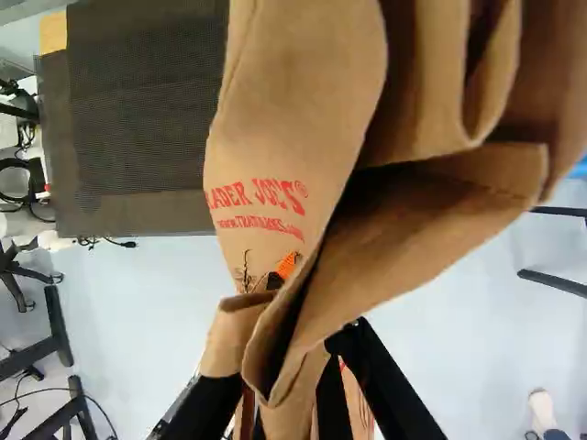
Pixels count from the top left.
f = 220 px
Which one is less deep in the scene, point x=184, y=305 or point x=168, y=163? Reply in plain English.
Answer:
Comparing how far point x=184, y=305 and point x=168, y=163 are from the camera, the nearer is point x=168, y=163.
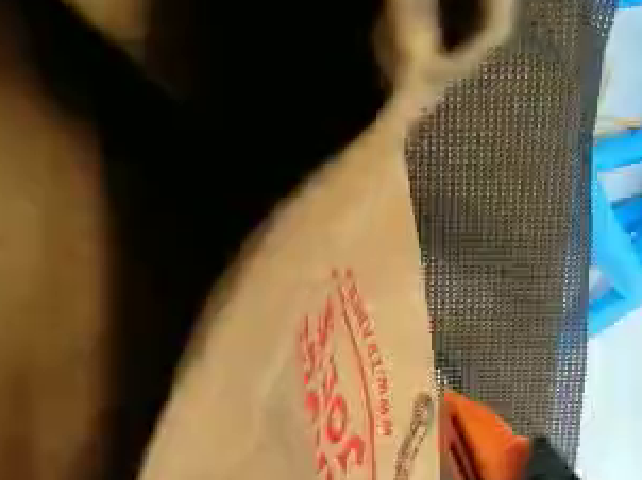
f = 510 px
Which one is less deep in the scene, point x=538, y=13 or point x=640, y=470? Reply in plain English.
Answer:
Comparing how far point x=538, y=13 and point x=640, y=470 are from the camera, the nearer is point x=538, y=13.
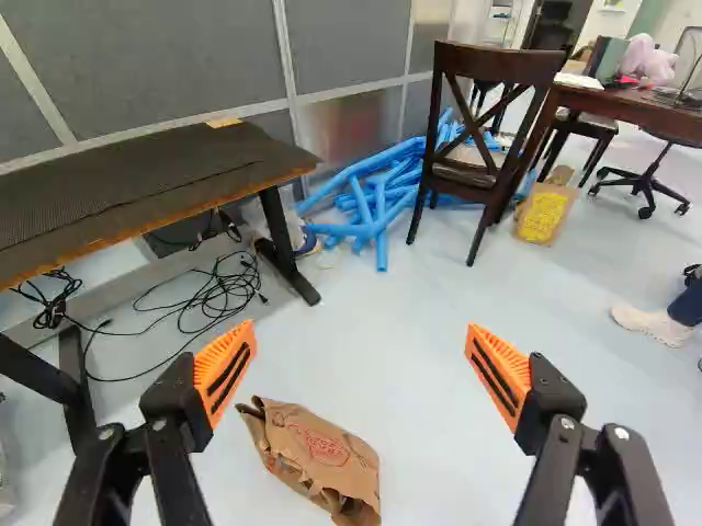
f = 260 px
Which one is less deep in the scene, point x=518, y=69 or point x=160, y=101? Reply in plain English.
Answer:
Comparing how far point x=518, y=69 and point x=160, y=101 are from the camera, the nearer is point x=518, y=69.
